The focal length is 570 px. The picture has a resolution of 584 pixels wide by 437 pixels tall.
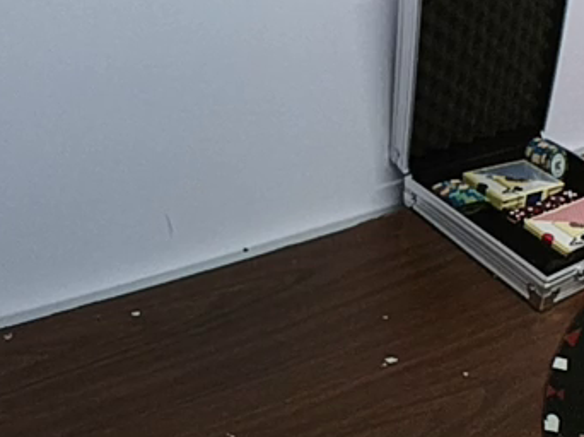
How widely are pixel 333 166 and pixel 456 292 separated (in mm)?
183

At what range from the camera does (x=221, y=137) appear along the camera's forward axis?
0.507m

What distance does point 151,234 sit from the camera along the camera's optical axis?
0.522 m

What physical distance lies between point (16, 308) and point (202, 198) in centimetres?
20.7

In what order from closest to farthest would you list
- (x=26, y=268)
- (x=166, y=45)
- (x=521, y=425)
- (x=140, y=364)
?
(x=521, y=425) → (x=140, y=364) → (x=166, y=45) → (x=26, y=268)

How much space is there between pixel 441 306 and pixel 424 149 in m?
0.183

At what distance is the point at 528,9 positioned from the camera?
0.519m

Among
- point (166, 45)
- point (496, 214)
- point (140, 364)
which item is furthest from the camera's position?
point (496, 214)

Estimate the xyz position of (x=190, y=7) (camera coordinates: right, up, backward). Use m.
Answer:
(-0.084, 0.172, -0.444)

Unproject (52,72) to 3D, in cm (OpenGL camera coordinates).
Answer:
(-19.2, 11.5, -42.1)

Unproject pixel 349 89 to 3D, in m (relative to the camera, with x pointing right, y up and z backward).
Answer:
(0.054, 0.123, -0.537)

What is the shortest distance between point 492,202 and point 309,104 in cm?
20.0

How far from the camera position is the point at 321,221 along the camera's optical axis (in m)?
0.595

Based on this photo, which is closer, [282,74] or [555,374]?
[555,374]

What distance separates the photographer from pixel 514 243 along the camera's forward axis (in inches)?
18.95

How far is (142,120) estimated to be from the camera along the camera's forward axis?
471 millimetres

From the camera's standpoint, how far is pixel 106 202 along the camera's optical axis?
489mm

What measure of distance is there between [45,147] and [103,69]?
0.081m

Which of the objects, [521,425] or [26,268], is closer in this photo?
[521,425]

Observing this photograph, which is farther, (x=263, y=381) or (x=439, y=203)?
(x=439, y=203)

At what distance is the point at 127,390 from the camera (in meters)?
0.395

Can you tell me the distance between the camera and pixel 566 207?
51.8cm

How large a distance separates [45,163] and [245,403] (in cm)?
25.6
